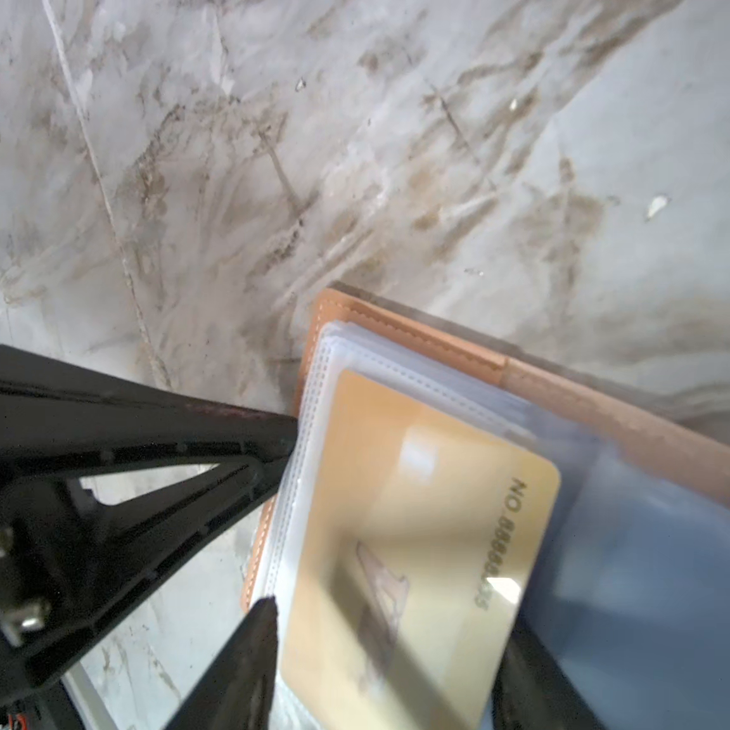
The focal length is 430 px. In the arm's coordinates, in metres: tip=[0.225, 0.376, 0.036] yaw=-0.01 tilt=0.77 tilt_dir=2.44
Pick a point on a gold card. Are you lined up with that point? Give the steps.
Gold card: at (434, 500)
Going straight down, the gripper lands at: (389, 616)
Gap right in the image: about 0.012 m
Gap up in the image: about 0.026 m
Image right, in the arm's axes = (cos(yaw), sin(yaw)) = (cos(-0.01), sin(-0.01)) = (1.000, -0.010)
Image up, in the arm's axes = (-sin(yaw), cos(yaw)) = (0.010, 1.000)
Move = gap right * image right + gap up * image up = 0.012 * (1.000, -0.010) + 0.026 * (0.010, 1.000) = (0.012, 0.026) m
Target = tip + move = (0.225, 0.376) + (0.012, 0.026) = (0.237, 0.402) m
Distance to move = sqrt(0.012^2 + 0.026^2) = 0.029 m
Lined up (within 0.02 m)? 0.029 >= 0.02, so no
